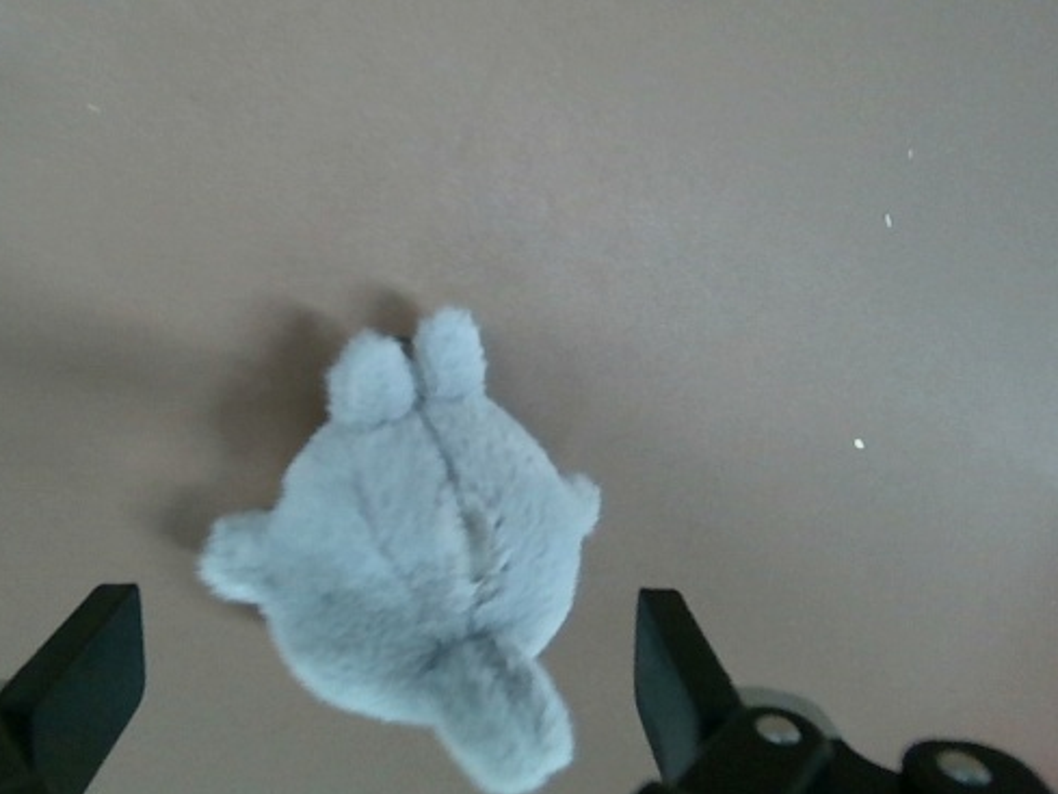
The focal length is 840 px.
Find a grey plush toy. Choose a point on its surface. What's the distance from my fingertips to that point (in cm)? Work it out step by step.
Where the fingertips would meet: at (389, 635), depth ≈ 16.4 cm
Grey plush toy: at (407, 570), depth ≈ 20.2 cm
Ahead = object depth − fingertip depth = 20.2 − 16.4 = 3.8 cm
Right of the fingertips ≈ 0.2 cm
Down from the fingertips ≈ -0.2 cm
Distance = √(ahead² + right² + down²) = √(3.8² + 0.2² + (-0.2)²) = 3.8 cm
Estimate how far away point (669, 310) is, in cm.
28.2
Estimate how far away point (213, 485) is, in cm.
25.2
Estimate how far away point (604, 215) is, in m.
0.268
